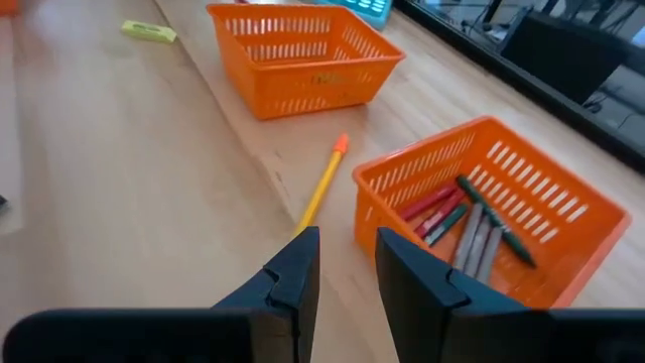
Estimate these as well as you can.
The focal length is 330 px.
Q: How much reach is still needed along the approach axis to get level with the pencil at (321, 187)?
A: about 4.9 in
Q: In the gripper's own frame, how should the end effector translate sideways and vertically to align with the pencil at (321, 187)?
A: 0.4 in to the left and 1.2 in down
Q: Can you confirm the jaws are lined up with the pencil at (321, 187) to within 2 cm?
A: no
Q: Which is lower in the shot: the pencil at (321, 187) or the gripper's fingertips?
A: the gripper's fingertips
